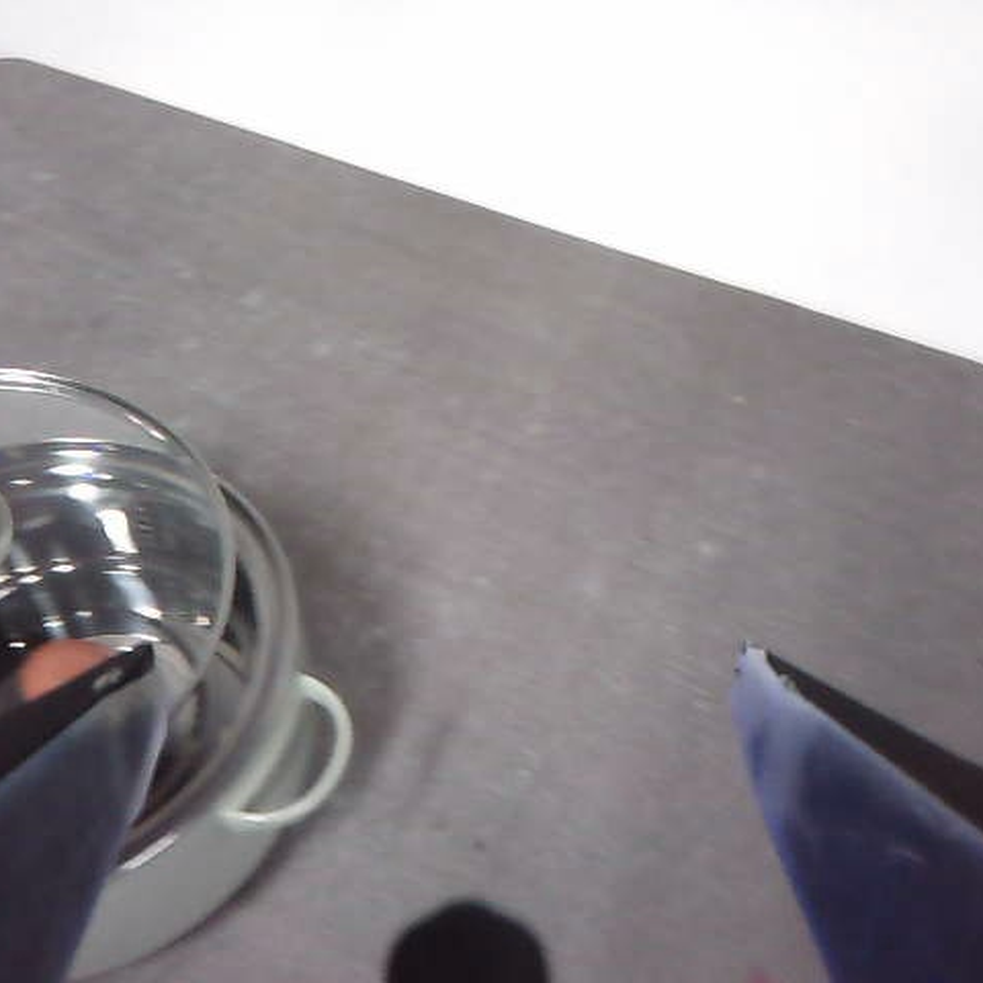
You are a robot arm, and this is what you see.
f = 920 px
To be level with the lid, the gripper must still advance 33.0 cm.
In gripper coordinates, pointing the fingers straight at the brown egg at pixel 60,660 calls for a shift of 19.4 cm left and 17.4 cm down.
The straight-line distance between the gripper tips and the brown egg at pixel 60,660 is 38.5 cm.
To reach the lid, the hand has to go left.
